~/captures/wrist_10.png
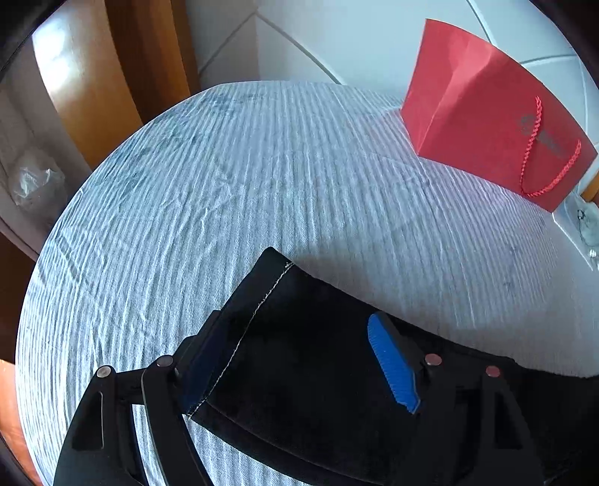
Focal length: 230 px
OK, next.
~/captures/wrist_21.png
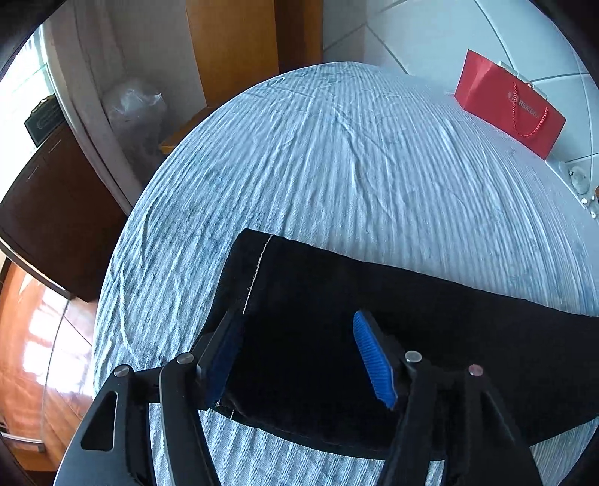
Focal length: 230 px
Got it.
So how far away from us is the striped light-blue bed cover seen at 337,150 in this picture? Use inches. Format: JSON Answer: {"value_in": 8.4}
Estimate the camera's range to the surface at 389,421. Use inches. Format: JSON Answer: {"value_in": 3.5}
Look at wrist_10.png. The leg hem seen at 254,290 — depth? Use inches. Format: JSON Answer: {"value_in": 5.0}
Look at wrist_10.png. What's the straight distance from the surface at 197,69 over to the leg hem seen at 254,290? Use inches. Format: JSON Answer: {"value_in": 22.6}
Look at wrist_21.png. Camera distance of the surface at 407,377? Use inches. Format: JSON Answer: {"value_in": 2.6}
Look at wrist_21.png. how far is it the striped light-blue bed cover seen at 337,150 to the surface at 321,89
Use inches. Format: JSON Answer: {"value_in": 7.6}
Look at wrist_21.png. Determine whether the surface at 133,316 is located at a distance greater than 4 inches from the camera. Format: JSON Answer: {"value": true}
